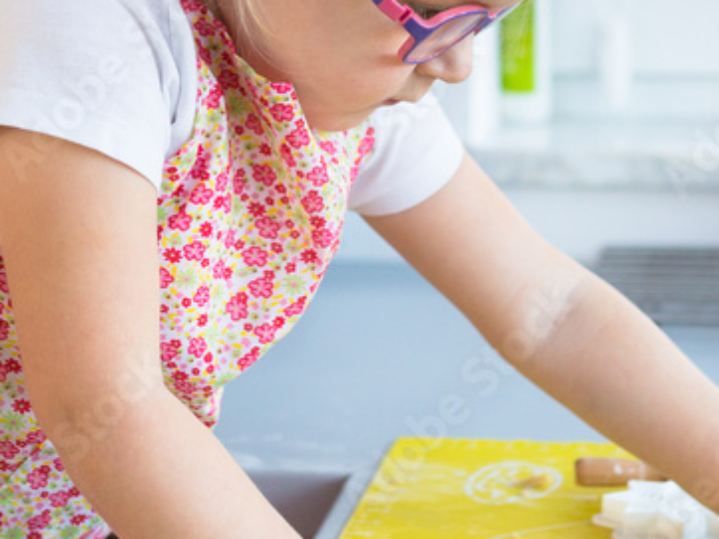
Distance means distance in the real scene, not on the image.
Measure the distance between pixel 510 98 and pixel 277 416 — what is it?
583 mm

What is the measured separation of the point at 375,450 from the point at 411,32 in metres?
0.32

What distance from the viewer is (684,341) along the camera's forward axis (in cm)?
111

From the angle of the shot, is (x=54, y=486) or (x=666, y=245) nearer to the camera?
(x=54, y=486)

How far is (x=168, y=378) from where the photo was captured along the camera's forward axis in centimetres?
77

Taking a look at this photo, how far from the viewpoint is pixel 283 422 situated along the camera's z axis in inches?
38.4

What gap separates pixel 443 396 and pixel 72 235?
41cm

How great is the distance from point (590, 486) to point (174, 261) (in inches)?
9.6

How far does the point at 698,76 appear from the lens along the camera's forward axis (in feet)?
5.13

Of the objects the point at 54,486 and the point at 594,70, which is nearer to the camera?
the point at 54,486

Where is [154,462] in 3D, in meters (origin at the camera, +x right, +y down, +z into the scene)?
(-0.08, 0.08, 0.65)

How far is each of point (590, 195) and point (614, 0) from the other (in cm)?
29

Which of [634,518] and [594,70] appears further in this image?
[594,70]

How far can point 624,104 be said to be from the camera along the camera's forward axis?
4.96 ft

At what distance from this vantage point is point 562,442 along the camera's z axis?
2.94 feet

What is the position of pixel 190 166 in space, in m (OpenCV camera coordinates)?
(-0.08, -0.05, 0.74)

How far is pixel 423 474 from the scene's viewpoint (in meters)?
0.85

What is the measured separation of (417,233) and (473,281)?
1.6 inches

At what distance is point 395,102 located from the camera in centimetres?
74

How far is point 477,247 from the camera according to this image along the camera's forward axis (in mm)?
877

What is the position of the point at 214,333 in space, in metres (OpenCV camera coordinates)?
(-0.07, 0.03, 0.79)
